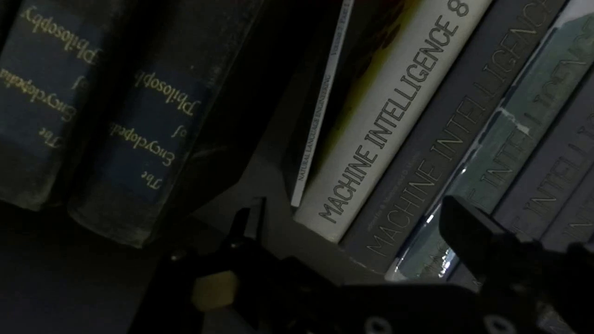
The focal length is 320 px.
The direct distance between the thick white book seen at x=387, y=120 and the grey books seen at x=456, y=130 works out to 5 cm.
Of the dark volumes seen at x=158, y=116 and the grey books seen at x=456, y=130, the one with the larger depth is the grey books.
The z-distance from the camera to the thick white book seen at x=387, y=120 is 23 cm.
Between the thin white book seen at x=321, y=107 and point x=67, y=114, the lens is nearest to point x=67, y=114.
Point x=447, y=36 and point x=300, y=100 are 19 cm apart.
The camera sees point x=459, y=169 at a depth of 22 cm.
